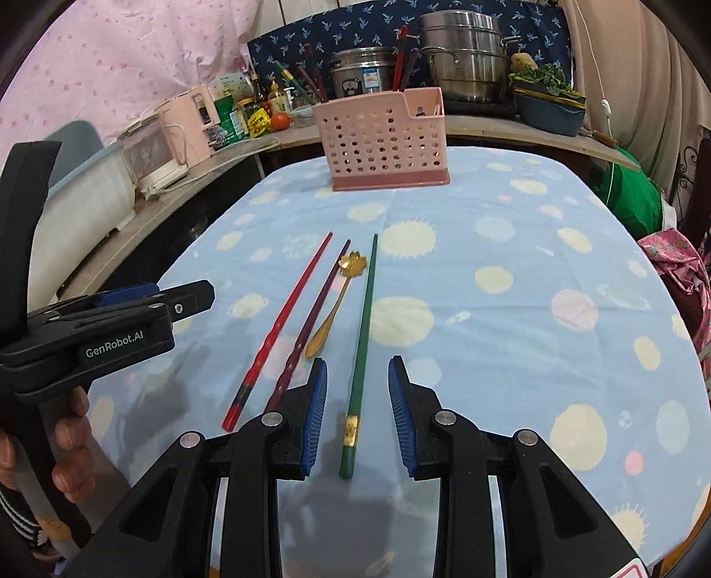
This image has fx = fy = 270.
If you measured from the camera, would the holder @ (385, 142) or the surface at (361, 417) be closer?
the surface at (361, 417)
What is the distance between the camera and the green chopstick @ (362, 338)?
approximately 20.6 centimeters
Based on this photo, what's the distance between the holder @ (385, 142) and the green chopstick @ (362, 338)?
approximately 28.6 centimeters
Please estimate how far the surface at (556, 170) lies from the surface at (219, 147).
approximately 98.8 centimeters
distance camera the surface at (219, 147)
approximately 77.0 centimeters
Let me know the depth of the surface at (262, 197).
approximately 47.2 centimeters
